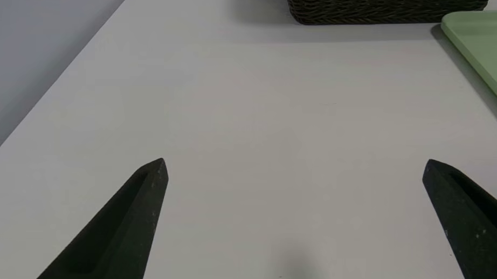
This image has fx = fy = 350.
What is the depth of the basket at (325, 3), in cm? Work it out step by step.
Real size ~ 23.8 cm
Edge pixels: (289, 3), (486, 3)
Size in pixels = 486 - 289 = 197 px
Depth = focal length * real size / size in pixels = 350 * 23.8 / 197 = 42.3 cm
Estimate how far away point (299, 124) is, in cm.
28.9
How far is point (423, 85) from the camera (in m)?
0.33
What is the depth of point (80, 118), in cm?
30.6
